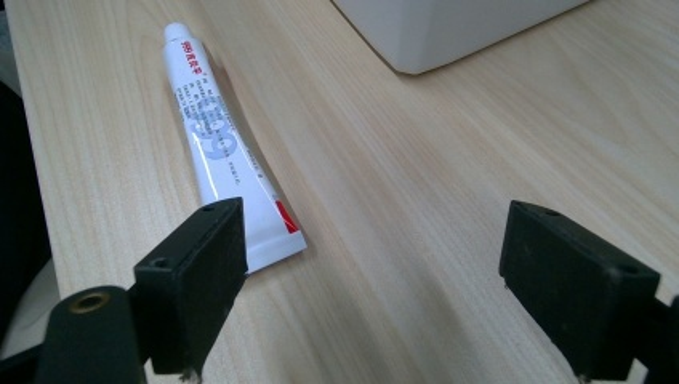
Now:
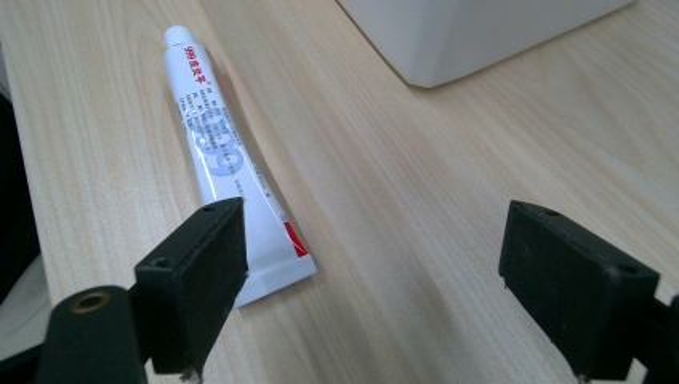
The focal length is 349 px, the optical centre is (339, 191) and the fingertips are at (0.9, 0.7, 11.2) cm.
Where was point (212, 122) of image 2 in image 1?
[208, 109]
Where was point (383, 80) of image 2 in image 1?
[372, 69]
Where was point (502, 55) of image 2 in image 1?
[487, 41]
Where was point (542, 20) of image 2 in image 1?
[523, 5]
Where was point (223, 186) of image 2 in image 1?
[217, 168]
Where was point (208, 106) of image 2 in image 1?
[204, 95]
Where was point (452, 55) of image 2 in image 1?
[437, 41]
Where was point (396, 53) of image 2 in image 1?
[383, 42]
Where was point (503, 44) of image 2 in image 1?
[486, 29]
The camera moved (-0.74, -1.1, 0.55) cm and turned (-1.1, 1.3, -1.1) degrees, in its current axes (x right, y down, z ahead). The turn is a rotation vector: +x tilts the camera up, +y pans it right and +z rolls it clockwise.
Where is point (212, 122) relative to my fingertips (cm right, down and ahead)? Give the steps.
Match in image 1: (208, 109)
Lens distortion: small
With the camera's turn undone = (208, 109) rotated by (1.1, -1.3, 1.1) degrees = (200, 99)
Shift in y = 99 − 122 = -23 px
Pixels from centre = 99 − 191 = -92 px
Depth = (focal length × move down − pixels from centre × move ahead) / shift = (349 × (-1.1) − (-92) × 0.55) / (-23) = (-383.9 − (-50.6)) / (-23) = -333.3 / (-23) = 14.5 cm
Right of the camera = (x − centre x) × depth / focal length = (212 − 339) × 14.5 / 349 = -5.3 cm
Down from the camera = (y − centre y) × depth / focal length = (122 − 191) × 14.5 / 349 = -2.9 cm
From the fingertips = (right, down, depth) − fingertips = (-5.3, -2.9, 14.5) − (0.9, 0.7, 11.2) = (-6.2, -3.6, 3.3) cm
Would closing now pinch that exact spot? no
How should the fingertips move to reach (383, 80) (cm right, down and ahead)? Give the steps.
Match in image 1: (372, 69)
Lens distortion: small
With the camera's turn undone = (372, 69) rotated by (1.1, -1.3, 1.1) degrees = (367, 62)
Shift in y = 62 − 80 = -18 px
Pixels from centre = 62 − 191 = -129 px
Depth = (focal length × move down − pixels from centre × move ahead) / shift = (349 × (-1.1) − (-129) × 0.55) / (-18) = (-383.9 − (-70.95)) / (-18) = -312.95 / (-18) = 17.4 cm
Right of the camera = (x − centre x) × depth / focal length = (383 − 339) × 17.4 / 349 = 2.2 cm
Down from the camera = (y − centre y) × depth / focal length = (80 − 191) × 17.4 / 349 = -5.5 cm
From the fingertips = (right, down, depth) − fingertips = (2.2, -5.5, 17.4) − (0.9, 0.7, 11.2) = (1.3, -6.2, 6.2) cm
Would closing now pinch that exact spot? no
